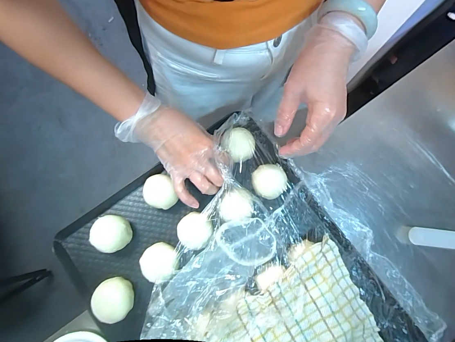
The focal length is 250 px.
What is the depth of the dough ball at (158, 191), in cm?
37.0
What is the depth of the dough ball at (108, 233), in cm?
35.3
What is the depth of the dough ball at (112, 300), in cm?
34.0
